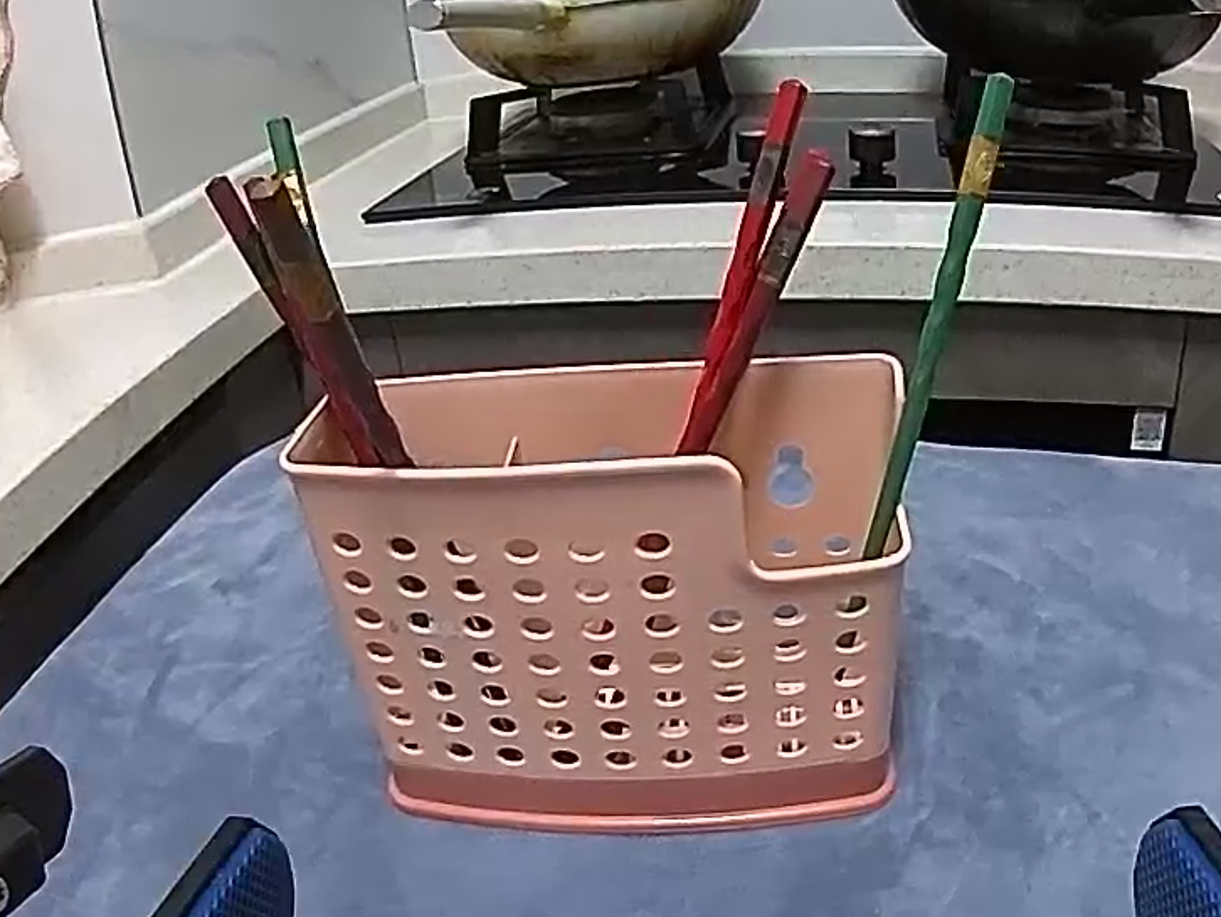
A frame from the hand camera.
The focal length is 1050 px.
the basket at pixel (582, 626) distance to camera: 30.8cm
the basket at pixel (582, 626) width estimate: 17.6cm
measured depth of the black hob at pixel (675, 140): 90.4cm
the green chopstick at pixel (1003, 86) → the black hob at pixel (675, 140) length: 67.5cm
